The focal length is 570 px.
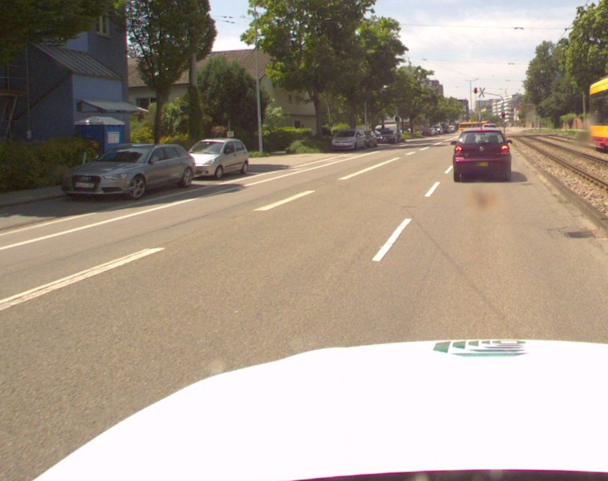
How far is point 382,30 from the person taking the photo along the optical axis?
5230cm

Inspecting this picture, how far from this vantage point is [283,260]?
23.2 feet

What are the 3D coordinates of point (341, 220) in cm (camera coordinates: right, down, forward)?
(68, -31, 978)

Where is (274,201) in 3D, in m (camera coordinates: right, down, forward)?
(-0.52, -0.84, 13.08)

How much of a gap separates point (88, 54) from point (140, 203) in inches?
582

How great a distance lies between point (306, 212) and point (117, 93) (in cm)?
1826

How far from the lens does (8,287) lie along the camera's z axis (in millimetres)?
7065

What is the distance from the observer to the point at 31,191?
799 inches

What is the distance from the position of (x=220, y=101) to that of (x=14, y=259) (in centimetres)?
3172

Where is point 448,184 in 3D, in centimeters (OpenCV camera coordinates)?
(375, -132, 1444)

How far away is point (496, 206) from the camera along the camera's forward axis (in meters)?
10.3

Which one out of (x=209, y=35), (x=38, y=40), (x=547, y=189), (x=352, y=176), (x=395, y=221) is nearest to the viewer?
(x=395, y=221)

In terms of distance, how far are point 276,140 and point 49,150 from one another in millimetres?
26131

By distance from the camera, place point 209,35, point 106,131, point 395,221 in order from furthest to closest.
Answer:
point 209,35 → point 106,131 → point 395,221

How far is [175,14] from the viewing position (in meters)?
27.7

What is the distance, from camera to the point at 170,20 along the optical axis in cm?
2777

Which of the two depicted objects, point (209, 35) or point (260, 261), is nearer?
point (260, 261)

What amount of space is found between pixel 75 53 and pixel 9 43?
21.4 feet

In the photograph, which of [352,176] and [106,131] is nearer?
[352,176]

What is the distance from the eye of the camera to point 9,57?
2037 cm

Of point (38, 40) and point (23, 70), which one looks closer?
point (38, 40)

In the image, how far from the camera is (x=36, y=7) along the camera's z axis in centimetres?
1908

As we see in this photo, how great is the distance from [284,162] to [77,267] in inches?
1024
